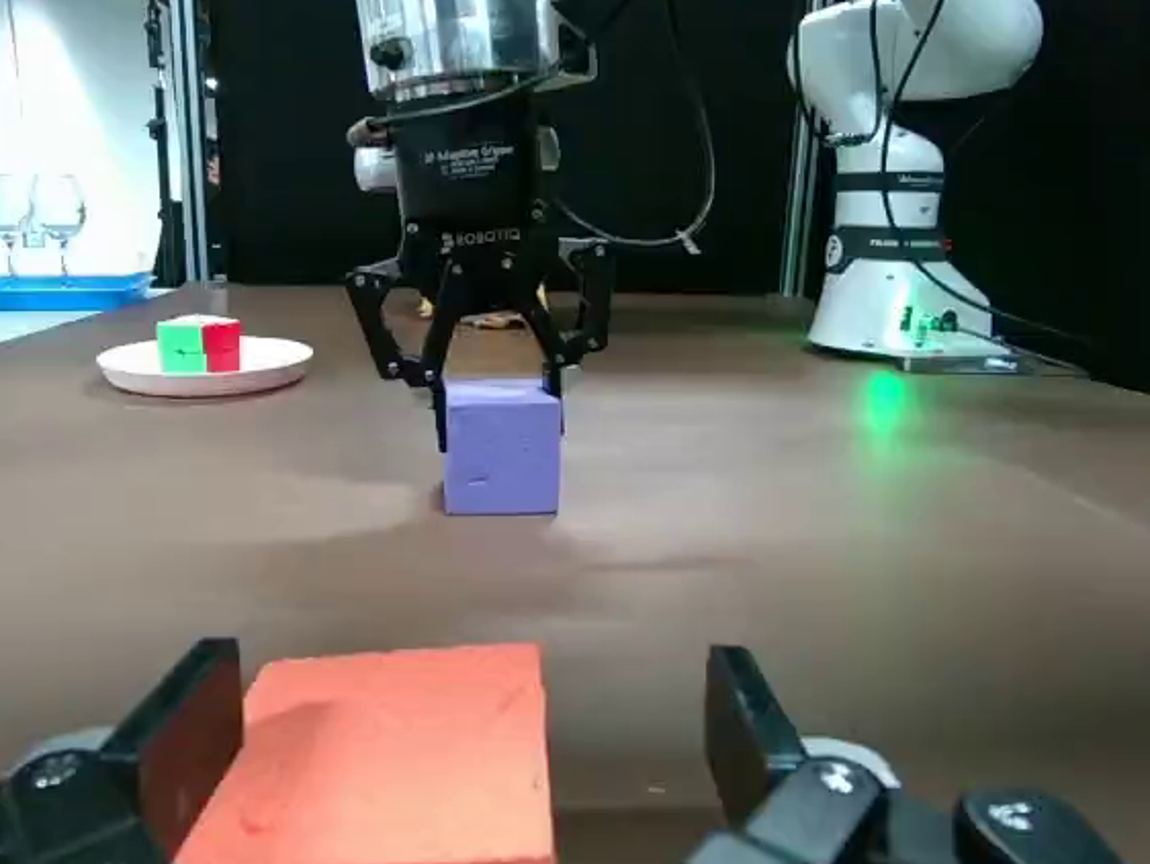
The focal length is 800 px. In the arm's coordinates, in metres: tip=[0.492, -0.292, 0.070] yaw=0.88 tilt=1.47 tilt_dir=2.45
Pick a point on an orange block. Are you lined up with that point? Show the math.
Orange block: pixel (387, 768)
Going straight down, the gripper lands at: (479, 692)
Gap right in the picture: about -0.014 m
Gap up in the picture: about -0.022 m
Picture right, in the arm's axes = (cos(yaw), sin(yaw)) = (cos(0.88), sin(0.88)) = (0.637, 0.771)
Picture up, in the arm's axes = (-sin(yaw), cos(yaw)) = (-0.771, 0.637)
Move = gap right * picture right + gap up * picture up = -0.014 * (0.637, 0.771) + (-0.022) * (-0.771, 0.637) = (0.008, -0.025) m
Target = tip + move = (0.492, -0.292) + (0.008, -0.025) = (0.500, -0.317) m
Distance to move = sqrt(0.008^2 + (-0.025)^2) = 0.026 m
Lined up (within 0.02 m)? 0.026 >= 0.02, so no
